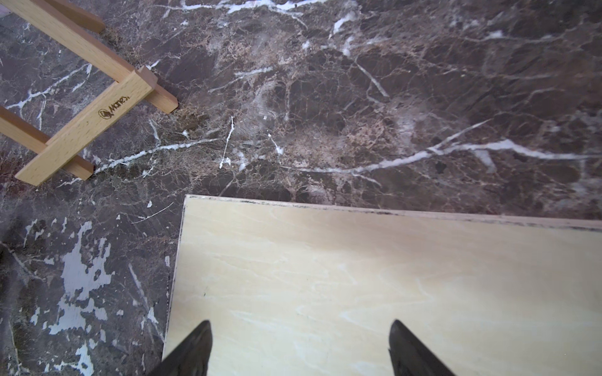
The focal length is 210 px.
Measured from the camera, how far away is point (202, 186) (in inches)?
9.22

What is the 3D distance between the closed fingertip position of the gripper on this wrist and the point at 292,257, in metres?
0.093

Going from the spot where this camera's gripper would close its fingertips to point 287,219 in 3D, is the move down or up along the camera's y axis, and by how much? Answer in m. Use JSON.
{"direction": "up", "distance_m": 0.024}

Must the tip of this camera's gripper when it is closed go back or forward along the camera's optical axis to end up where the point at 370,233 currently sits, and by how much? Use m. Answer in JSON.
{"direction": "forward", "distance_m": 0.078}

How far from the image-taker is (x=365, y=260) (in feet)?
0.560

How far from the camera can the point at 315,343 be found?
0.171 m

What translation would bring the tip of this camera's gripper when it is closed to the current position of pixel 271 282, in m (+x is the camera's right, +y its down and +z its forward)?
(-0.025, 0.028, 0.094)

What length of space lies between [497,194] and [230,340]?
248 millimetres

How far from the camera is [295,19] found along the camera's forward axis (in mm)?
227

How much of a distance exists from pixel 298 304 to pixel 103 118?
0.263m

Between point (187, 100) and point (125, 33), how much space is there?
174mm

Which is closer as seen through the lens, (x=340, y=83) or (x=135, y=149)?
(x=340, y=83)

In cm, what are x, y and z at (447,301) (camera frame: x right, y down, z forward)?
(10.7, 7.6, 15.1)

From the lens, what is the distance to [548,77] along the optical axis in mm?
156

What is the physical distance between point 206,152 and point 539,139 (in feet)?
0.959

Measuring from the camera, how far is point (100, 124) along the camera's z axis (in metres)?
0.223

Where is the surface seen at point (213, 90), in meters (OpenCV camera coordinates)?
(-0.099, -0.107, 0.247)

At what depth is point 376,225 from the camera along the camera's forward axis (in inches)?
6.81

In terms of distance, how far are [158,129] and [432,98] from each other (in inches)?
11.94

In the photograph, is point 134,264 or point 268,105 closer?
point 268,105

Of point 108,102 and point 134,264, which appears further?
point 134,264

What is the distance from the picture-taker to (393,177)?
178mm

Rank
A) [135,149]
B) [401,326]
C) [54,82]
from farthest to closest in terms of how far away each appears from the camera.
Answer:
[54,82]
[135,149]
[401,326]

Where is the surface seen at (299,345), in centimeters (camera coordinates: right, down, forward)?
(0.0, 12.1, 17.5)

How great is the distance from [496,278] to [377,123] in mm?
138

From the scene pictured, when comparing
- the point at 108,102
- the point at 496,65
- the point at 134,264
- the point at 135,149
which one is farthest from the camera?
the point at 135,149

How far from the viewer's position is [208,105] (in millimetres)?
247
